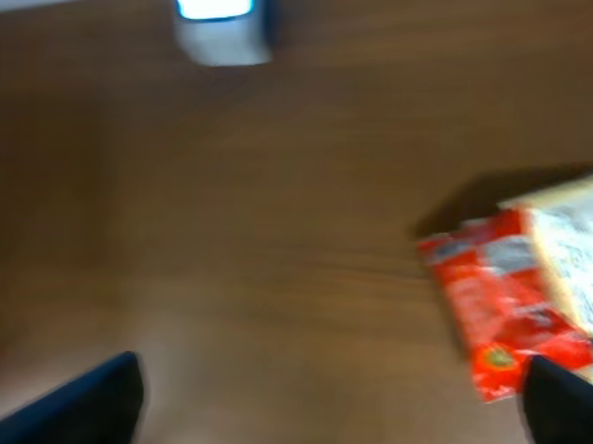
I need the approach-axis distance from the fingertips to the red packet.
261 millimetres
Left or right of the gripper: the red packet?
right
